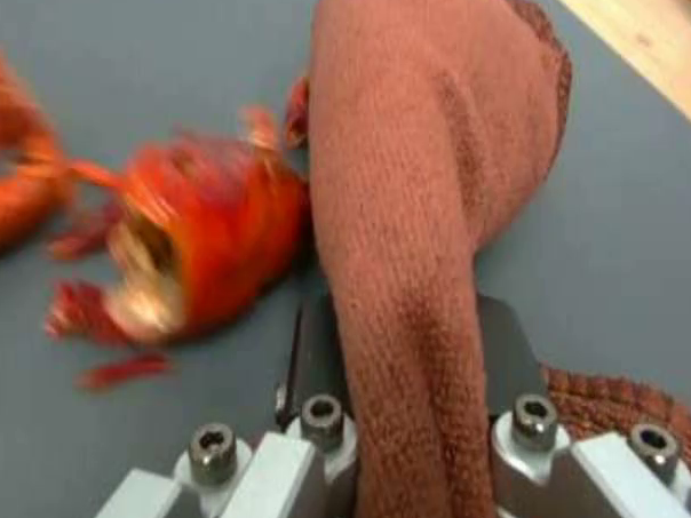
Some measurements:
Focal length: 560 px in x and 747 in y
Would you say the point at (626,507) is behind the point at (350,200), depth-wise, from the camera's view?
no
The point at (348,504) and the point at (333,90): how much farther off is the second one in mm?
29
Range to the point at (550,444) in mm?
90
